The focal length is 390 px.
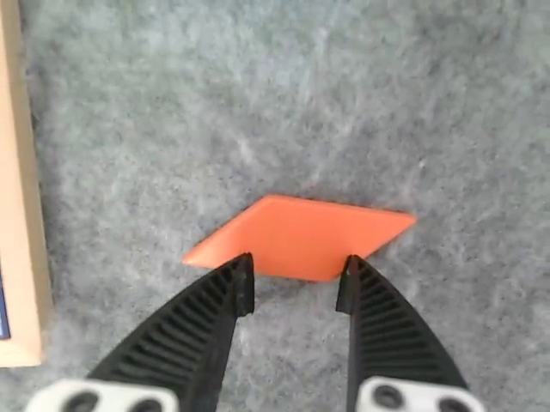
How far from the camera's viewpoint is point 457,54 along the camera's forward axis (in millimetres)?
124

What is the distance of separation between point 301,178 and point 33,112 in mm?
87

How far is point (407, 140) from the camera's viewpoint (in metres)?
0.13

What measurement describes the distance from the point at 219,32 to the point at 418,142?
0.07 m

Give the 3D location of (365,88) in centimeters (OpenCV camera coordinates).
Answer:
(3.0, -3.6, 12.5)

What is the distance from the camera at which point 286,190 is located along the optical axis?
0.423 feet

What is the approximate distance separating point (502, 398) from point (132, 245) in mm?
144

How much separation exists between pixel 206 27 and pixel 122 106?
1.42 inches

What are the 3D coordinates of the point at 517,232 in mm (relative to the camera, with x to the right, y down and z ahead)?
(84, 11, 133)

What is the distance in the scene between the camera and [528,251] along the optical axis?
0.13 metres

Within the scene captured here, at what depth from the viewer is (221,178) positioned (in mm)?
128

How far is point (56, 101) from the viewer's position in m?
0.12

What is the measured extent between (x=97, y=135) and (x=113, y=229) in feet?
0.10

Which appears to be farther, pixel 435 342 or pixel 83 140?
pixel 83 140

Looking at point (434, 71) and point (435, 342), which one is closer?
point (435, 342)

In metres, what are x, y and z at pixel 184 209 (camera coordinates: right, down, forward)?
(-0.029, 0.003, 0.130)

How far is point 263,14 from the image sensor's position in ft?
0.39

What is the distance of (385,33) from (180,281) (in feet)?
0.34

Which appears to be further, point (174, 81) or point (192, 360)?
point (174, 81)

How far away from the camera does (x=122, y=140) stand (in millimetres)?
125

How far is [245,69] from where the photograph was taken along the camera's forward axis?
12.2 cm
